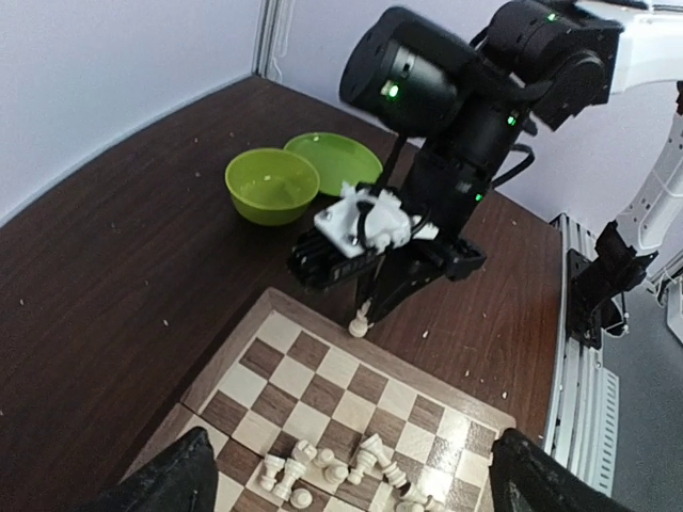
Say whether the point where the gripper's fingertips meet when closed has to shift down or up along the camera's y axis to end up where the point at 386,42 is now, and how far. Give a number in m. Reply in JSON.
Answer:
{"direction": "up", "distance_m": 0.171}

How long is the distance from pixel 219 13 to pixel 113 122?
27.7 cm

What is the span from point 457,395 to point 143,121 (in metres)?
0.608

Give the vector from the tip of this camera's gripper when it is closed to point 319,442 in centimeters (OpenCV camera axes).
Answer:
(-2.7, 8.9, 17.3)

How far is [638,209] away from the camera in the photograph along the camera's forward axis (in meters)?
0.362

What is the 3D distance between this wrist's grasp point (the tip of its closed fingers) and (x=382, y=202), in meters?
0.158

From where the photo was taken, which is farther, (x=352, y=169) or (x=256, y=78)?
(x=256, y=78)

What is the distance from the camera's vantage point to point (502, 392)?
364 mm

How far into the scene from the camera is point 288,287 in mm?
381

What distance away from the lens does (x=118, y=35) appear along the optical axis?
1.203 ft

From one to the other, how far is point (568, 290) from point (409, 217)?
0.408 metres

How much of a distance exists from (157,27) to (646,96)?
0.820m

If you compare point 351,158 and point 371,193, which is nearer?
point 371,193

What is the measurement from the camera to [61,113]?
35.1cm

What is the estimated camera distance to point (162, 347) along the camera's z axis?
0.301 metres

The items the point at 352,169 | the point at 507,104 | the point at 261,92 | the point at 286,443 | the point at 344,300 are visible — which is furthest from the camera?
the point at 261,92

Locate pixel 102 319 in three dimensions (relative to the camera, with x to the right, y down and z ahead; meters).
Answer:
(-0.247, 0.053, 0.297)

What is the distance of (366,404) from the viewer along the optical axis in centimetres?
29.6

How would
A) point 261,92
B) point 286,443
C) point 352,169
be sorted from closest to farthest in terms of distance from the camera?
point 286,443 → point 352,169 → point 261,92

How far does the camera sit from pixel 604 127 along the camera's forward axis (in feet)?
1.664

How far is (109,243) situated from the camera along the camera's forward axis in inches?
13.74

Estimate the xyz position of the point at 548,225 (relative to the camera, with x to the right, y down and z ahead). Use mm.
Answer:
(368, -77, 602)

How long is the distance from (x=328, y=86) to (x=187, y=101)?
0.299 m

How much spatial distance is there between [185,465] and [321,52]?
2.507ft

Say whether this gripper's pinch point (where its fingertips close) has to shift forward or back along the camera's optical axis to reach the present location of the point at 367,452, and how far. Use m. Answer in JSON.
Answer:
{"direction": "forward", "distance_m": 0.164}

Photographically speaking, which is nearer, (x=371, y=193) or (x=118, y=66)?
(x=371, y=193)

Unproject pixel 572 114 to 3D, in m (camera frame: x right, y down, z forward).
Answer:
(0.133, -0.092, 0.176)
